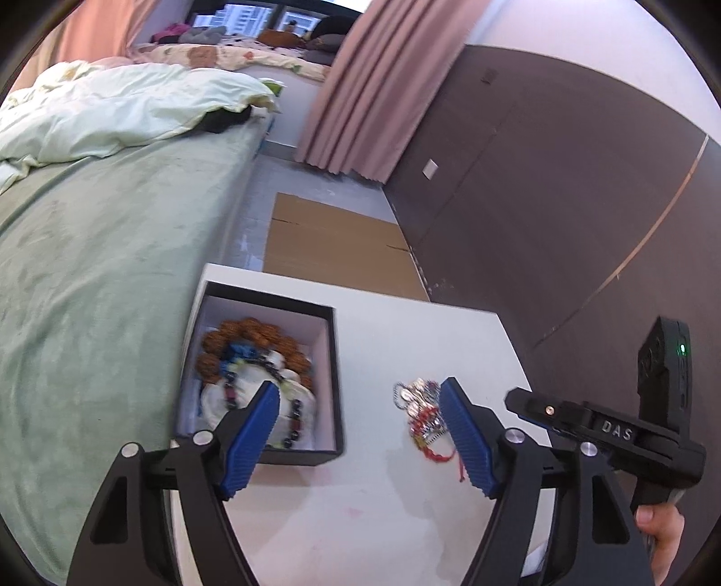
**Question:** which of the black box @ <336, 383> and the spot at pixel <308, 93> does the camera see from farther away
**Answer:** the spot at pixel <308, 93>

**Question:** Find the depth of the spot at pixel <383, 274>.
**Answer:** 114.6 centimeters

**Question:** Seen from the camera, which is farther off, the spot at pixel <500, 331> or the spot at pixel <245, 335>?
**Answer:** the spot at pixel <500, 331>

**Question:** is the spot at pixel <133, 370> behind the spot at pixel <472, 225> depth-wise
Yes or no?
**Answer:** no

**Question:** Camera distance of the spot at pixel <371, 232>?
**Answer:** 132.2 centimeters

